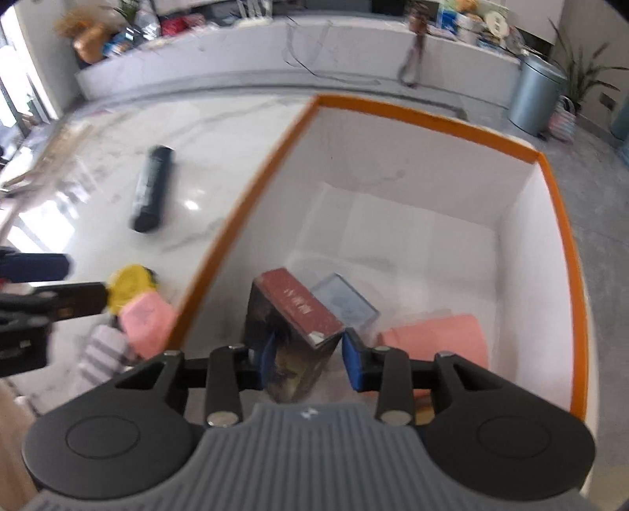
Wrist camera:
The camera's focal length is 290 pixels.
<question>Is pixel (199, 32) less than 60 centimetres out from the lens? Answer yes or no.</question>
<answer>No.</answer>
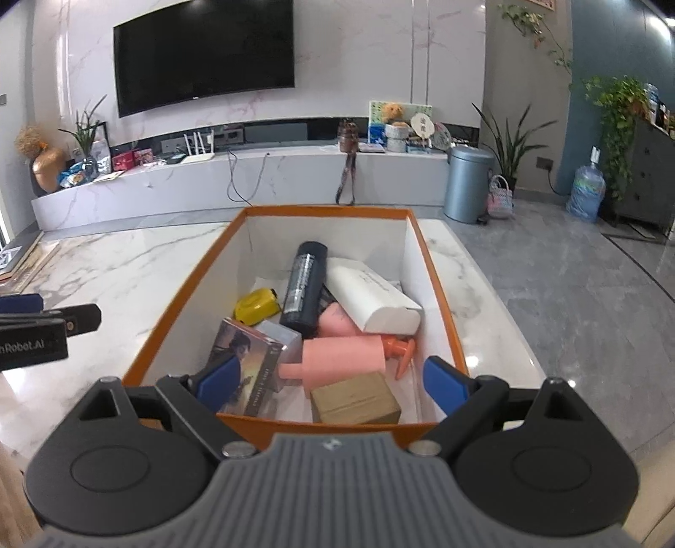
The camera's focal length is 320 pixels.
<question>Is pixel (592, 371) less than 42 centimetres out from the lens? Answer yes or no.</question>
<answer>No.</answer>
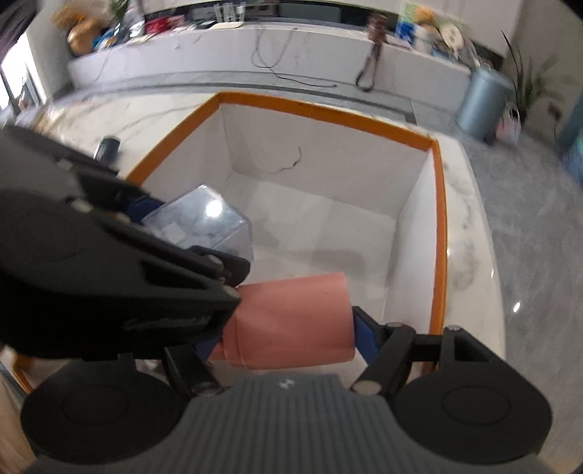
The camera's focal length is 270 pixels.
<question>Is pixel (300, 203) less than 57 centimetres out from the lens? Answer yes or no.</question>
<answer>Yes.</answer>
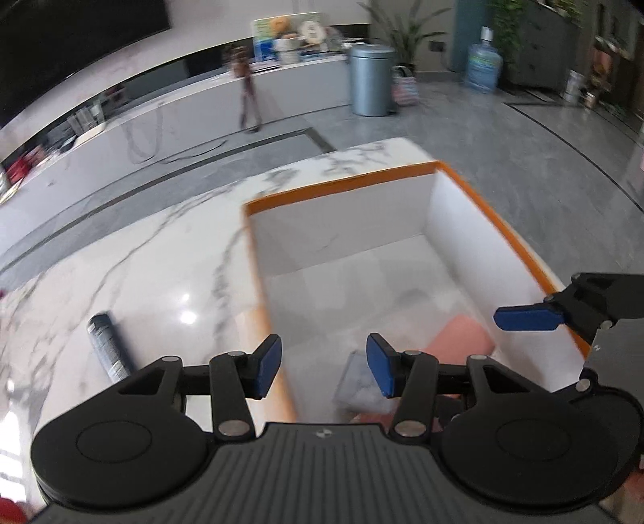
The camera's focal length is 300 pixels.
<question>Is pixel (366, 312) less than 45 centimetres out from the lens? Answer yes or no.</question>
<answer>Yes.</answer>
